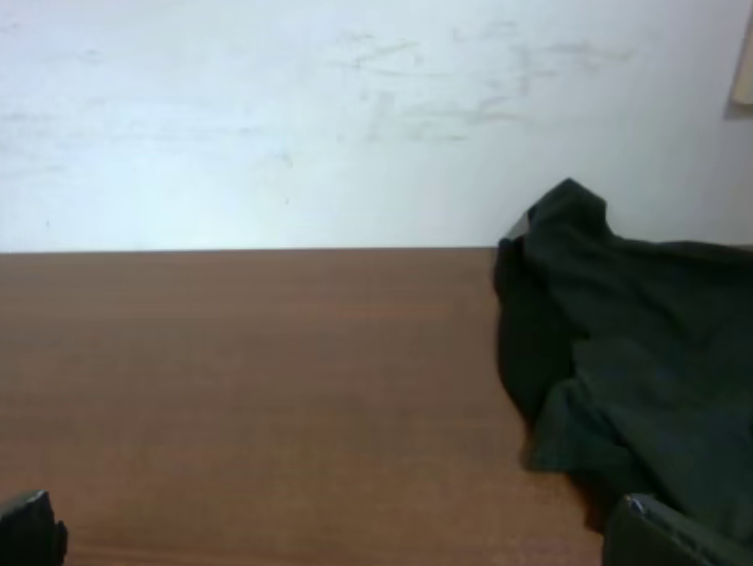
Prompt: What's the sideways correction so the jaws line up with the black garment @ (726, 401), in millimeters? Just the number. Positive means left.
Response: -225

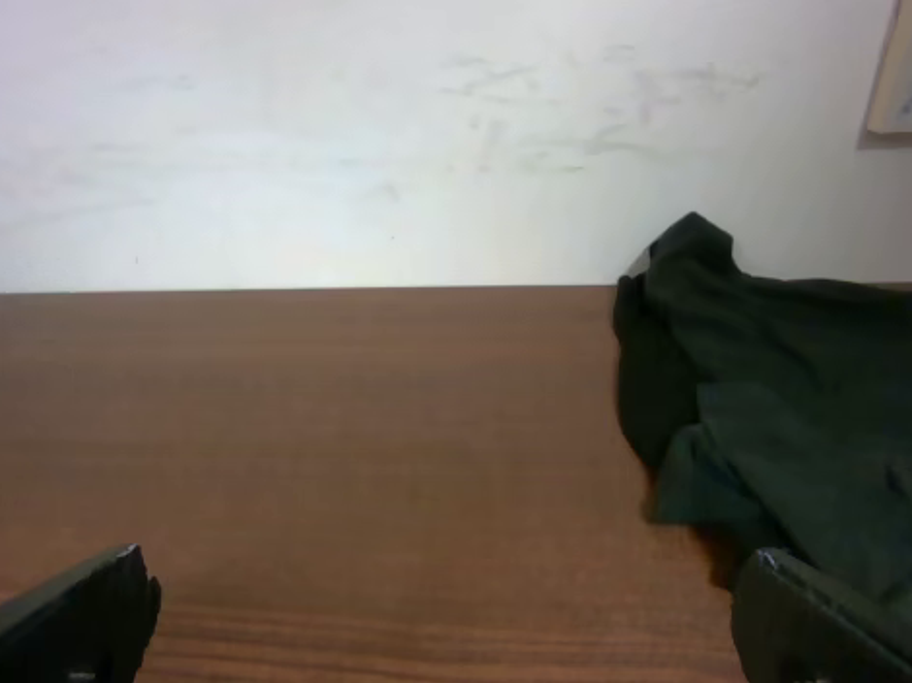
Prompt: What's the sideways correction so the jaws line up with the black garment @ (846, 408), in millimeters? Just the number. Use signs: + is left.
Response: -244

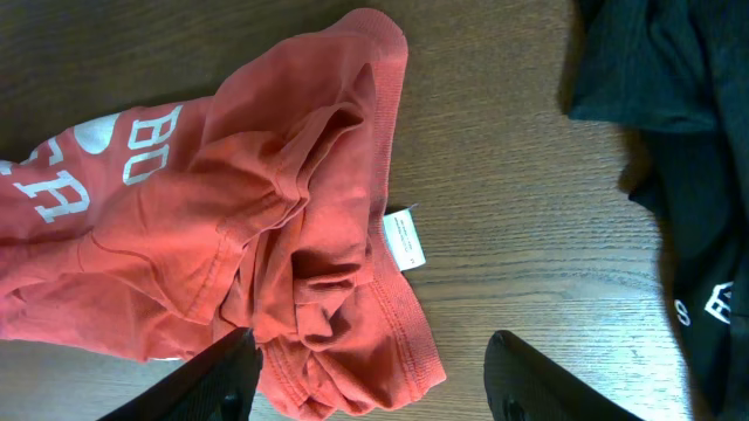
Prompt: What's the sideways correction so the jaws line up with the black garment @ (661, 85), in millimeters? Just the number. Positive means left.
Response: -116

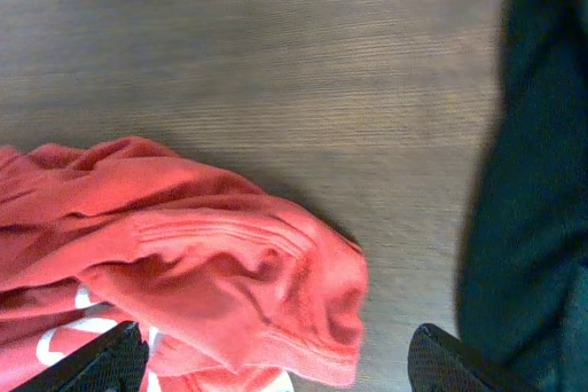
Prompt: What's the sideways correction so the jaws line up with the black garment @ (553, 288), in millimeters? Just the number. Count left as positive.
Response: -141

